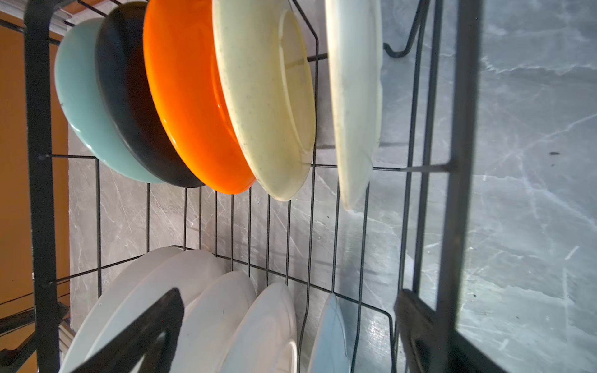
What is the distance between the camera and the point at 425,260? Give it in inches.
7.5
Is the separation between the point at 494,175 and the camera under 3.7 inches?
No
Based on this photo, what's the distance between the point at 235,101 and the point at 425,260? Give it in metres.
0.203
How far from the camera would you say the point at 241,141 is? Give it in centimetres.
9.8
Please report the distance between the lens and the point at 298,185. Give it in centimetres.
14.4
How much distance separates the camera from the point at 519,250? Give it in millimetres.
163
